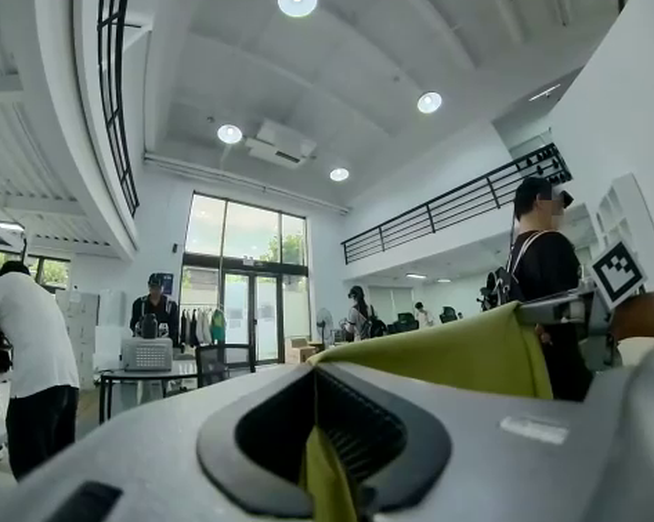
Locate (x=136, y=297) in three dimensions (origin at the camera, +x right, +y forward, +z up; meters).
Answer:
(-3.714, 3.138, -0.727)

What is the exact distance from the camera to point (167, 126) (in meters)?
3.69

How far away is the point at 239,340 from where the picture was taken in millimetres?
4467

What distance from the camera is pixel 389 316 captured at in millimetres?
7223

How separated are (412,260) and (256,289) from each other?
394.3 cm

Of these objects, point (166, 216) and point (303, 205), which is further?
point (303, 205)

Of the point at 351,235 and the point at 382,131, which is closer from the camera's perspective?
the point at 382,131

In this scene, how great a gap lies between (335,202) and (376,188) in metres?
1.52

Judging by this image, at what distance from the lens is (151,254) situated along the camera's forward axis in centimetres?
351.8

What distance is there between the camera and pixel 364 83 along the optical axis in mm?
3718

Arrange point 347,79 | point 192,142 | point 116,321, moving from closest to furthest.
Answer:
point 116,321
point 347,79
point 192,142

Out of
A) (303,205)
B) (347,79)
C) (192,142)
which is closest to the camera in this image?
(347,79)

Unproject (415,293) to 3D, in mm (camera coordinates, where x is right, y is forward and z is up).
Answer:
(3382, 7711, -1233)

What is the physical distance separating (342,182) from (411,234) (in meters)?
3.02

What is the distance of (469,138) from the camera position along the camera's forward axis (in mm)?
4062

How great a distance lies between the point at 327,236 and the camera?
674.4cm

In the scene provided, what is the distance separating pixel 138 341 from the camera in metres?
1.26

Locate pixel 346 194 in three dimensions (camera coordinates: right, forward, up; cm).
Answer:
(69.5, 716.9, 235.2)

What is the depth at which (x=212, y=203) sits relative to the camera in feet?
15.78

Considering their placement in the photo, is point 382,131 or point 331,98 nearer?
point 331,98

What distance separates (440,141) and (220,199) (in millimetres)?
5932

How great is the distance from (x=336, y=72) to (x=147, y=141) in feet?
13.97

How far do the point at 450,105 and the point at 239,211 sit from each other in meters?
5.97
